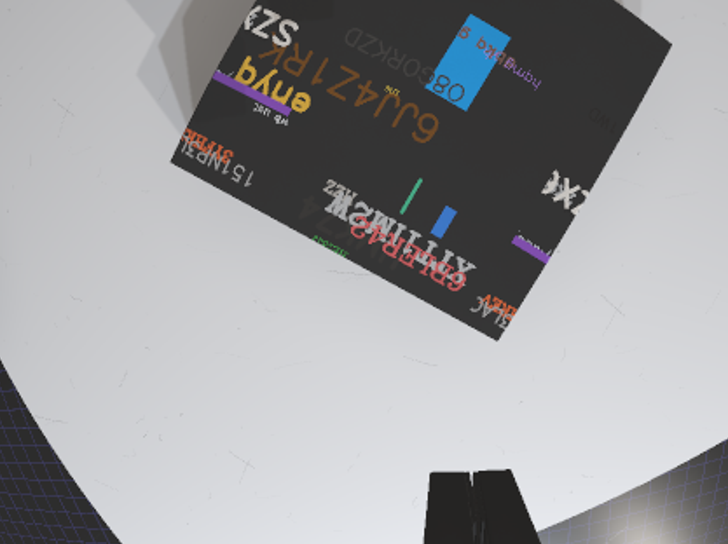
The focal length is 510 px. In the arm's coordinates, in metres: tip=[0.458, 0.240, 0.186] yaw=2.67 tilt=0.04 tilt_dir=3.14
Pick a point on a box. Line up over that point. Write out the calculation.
Box: at (423, 98)
Spot straight below the gripper: (435, 346)
Error right in the image ≈ -0.005 m
Error up in the image ≈ 0.094 m
Image right, in the arm's axes = (cos(yaw), sin(yaw)) = (cos(2.67), sin(2.67)) = (-0.891, 0.454)
Image up, in the arm's axes = (-sin(yaw), cos(yaw)) = (-0.454, -0.891)
Move = error right · image right + error up · image up = -0.005 · (-0.891, 0.454) + 0.094 · (-0.454, -0.891) = (-0.038, -0.086) m
Target = tip + move = (0.458, 0.240) + (-0.038, -0.086) = (0.420, 0.154) m
Distance to move = √((-0.038)² + (-0.086)²) = 0.094 m
Lined up before the move (within 0.02 m)? 0.094 ≥ 0.02, so no
